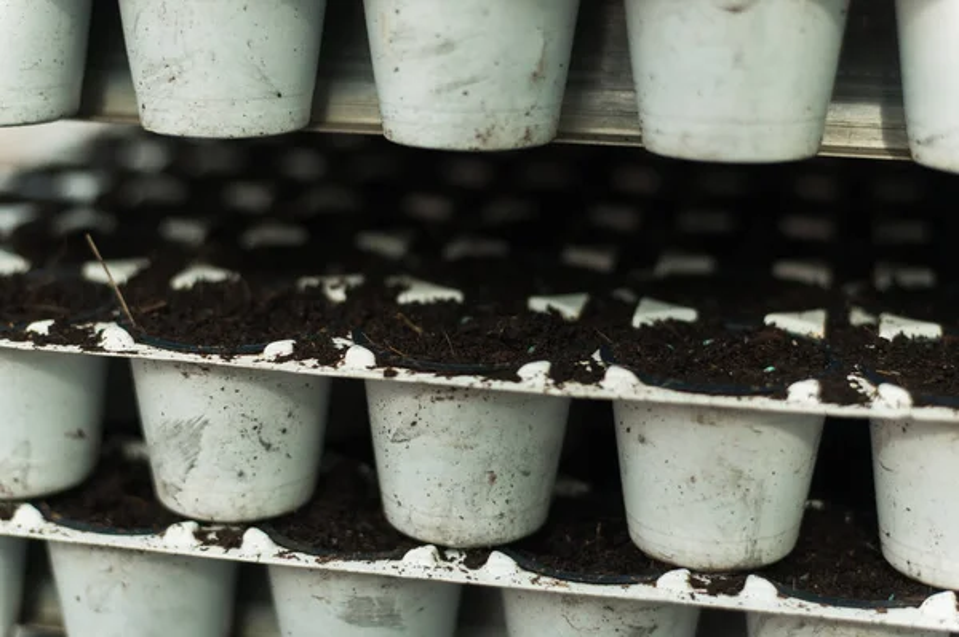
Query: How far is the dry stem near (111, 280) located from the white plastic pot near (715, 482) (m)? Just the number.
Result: 0.195
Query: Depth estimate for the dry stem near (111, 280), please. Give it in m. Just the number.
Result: 0.555
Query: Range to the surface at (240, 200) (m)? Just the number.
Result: 0.621
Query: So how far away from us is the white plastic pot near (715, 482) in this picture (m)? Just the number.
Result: 0.518
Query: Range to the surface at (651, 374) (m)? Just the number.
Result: 0.512
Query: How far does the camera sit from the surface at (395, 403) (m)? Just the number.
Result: 0.535
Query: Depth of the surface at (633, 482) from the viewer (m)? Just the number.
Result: 0.533
